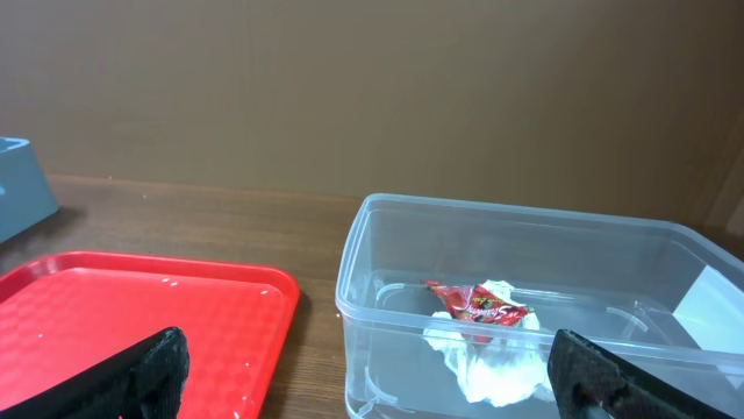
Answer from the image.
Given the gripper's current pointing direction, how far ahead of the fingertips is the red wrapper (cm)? 19.9
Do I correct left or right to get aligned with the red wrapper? right
